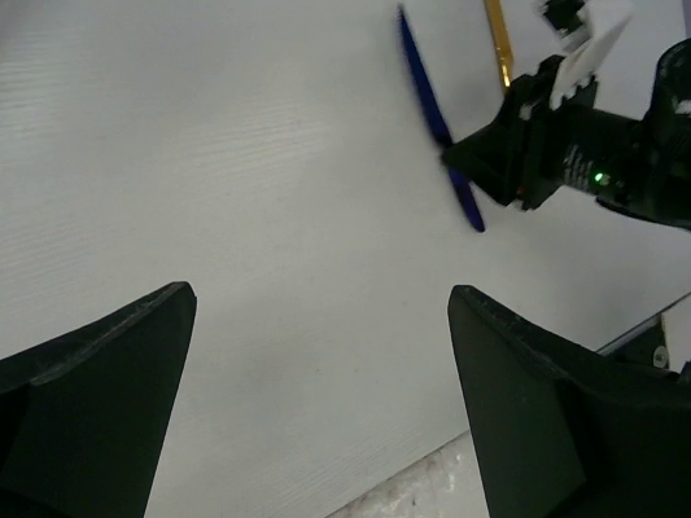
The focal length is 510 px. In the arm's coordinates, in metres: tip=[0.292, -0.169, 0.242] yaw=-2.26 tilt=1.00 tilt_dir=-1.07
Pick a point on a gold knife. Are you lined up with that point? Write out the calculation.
Gold knife: pixel (502, 40)
Spot straight below the gripper: (167, 262)
Offset right in the image ≈ 0.298 m
Offset up in the image ≈ 0.206 m
Image right, in the arm's axes = (cos(yaw), sin(yaw)) = (cos(-2.26), sin(-2.26)) = (-0.636, -0.772)
Image up, in the arm's axes = (-sin(yaw), cos(yaw)) = (0.772, -0.636)
Move = offset right × image right + offset up × image up = 0.298 × (-0.636, -0.772) + 0.206 × (0.772, -0.636) = (-0.030, -0.361) m
Target = tip + move = (0.292, -0.169) + (-0.030, -0.361) = (0.262, -0.530) m
Distance to move = √((-0.030)² + (-0.361)²) = 0.362 m
Lined up (within 0.02 m)? 0.362 ≥ 0.02, so no
